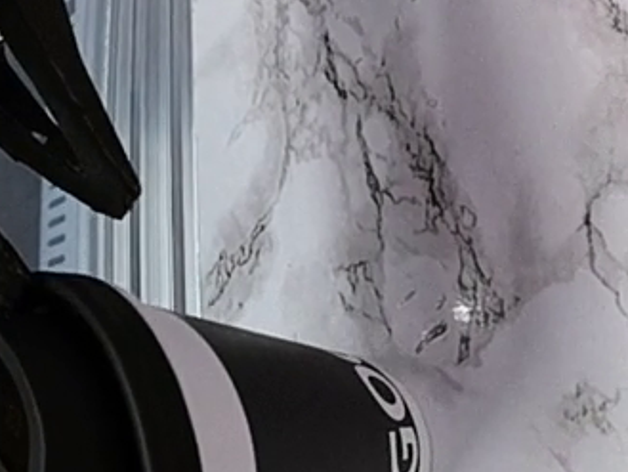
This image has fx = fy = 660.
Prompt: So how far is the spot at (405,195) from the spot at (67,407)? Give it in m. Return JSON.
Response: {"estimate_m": 0.140}

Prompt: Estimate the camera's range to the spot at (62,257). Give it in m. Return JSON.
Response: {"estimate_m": 0.328}

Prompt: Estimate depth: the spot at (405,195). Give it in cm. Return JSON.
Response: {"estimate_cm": 21.2}

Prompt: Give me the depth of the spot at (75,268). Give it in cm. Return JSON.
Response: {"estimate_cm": 31.9}

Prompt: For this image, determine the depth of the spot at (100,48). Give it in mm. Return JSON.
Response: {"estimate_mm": 339}

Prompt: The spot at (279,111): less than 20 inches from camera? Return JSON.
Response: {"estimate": true}

